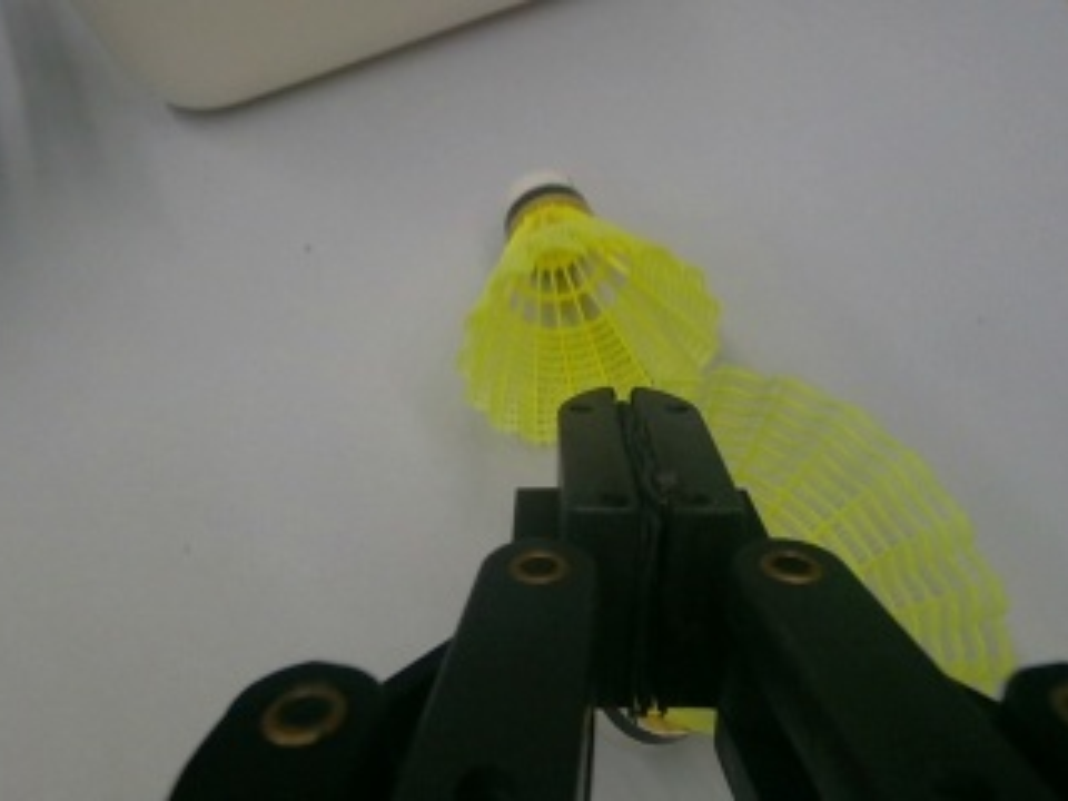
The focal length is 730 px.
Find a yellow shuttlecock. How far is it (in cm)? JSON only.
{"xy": [852, 495], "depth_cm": 18.8}
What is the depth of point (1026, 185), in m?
0.235
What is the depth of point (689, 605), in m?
0.081
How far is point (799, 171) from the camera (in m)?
0.243
